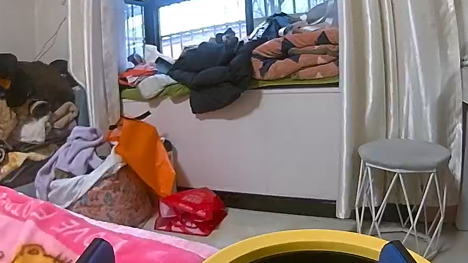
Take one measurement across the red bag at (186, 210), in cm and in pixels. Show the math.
Real size ≈ 35.4 cm
Edges: (159, 207), (227, 215)
Size in the image = √((227 − 159)² + (215 − 207)²) = 68 px
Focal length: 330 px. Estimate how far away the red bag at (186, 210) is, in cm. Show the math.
Distance from the camera = focal length × real size / size in the image = 330 × 35.4 / 68 = 171.8 cm
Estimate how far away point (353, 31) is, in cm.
115.1
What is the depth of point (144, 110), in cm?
191.8
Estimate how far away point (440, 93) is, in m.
1.150
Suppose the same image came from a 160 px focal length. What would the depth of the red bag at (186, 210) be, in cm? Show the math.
Distance from the camera = focal length × real size / size in the image = 160 × 35.4 / 68 = 83.3 cm
